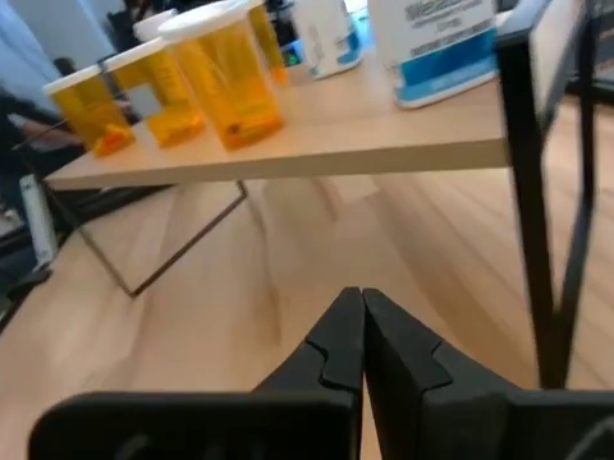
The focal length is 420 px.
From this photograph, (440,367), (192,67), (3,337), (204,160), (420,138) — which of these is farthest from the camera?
(3,337)

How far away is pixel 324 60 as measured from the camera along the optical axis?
0.293m

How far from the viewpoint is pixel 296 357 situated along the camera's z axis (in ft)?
0.224

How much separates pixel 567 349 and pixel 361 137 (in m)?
0.159

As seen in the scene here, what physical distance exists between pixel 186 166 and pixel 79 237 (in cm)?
51.5

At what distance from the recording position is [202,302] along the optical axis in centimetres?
38.6

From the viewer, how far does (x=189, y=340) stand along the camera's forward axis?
13.60 inches

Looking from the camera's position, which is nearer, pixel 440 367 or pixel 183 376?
pixel 440 367

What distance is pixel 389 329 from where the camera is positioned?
0.260 ft

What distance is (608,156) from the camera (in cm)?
33.9

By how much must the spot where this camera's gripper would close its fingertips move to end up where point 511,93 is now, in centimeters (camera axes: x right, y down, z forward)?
(4.8, -6.1, 1.7)

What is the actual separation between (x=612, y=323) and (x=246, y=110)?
232 millimetres

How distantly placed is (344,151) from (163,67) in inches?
6.77

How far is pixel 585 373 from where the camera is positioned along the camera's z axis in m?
0.203

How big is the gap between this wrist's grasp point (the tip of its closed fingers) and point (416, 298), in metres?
0.194

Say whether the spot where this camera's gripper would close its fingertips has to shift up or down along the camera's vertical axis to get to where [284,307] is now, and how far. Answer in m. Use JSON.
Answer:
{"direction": "down", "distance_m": 0.043}

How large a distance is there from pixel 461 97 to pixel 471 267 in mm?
155

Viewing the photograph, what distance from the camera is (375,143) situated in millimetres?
169

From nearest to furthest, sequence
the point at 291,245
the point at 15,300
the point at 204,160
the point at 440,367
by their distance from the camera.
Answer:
the point at 440,367 < the point at 204,160 < the point at 291,245 < the point at 15,300

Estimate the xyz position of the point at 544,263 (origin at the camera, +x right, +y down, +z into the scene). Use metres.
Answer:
(0.089, 0.013, 0.150)

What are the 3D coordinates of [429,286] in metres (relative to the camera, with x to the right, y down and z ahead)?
(0.088, 0.041, 0.295)

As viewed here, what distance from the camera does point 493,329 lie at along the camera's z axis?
246 millimetres

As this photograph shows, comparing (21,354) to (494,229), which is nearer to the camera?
(494,229)

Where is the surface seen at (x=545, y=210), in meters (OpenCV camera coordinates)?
(0.083, -0.007, 0.139)

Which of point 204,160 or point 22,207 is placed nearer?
point 204,160

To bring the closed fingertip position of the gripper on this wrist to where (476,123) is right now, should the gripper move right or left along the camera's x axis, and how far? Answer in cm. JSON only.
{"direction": "right", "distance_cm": 4.8}

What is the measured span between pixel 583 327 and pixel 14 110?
2.514 ft
